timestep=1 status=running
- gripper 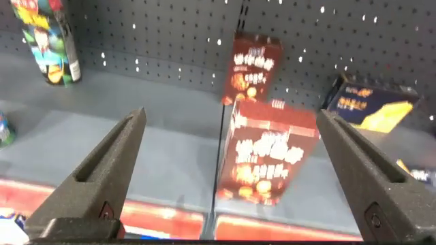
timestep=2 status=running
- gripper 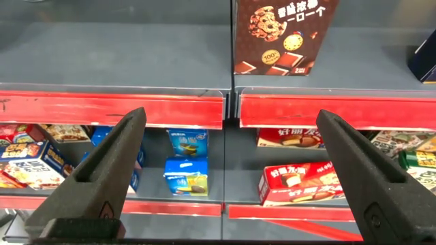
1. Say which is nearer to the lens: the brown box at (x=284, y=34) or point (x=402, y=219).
point (x=402, y=219)
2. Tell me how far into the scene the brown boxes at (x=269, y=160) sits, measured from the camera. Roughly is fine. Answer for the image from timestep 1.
264 mm
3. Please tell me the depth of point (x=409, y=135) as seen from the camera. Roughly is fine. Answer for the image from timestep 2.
571 mm
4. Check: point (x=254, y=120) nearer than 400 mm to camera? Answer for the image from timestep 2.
yes
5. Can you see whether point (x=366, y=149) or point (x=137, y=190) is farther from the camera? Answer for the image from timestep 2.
point (x=137, y=190)
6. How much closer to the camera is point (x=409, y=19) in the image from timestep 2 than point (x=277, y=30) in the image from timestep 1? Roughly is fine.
110 mm
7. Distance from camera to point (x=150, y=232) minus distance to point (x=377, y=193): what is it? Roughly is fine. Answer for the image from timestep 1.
234 mm
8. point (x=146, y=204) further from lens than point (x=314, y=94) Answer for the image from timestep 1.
no
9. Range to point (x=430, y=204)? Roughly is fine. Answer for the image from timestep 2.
68 mm
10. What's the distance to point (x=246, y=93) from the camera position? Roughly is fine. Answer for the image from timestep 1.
491 mm
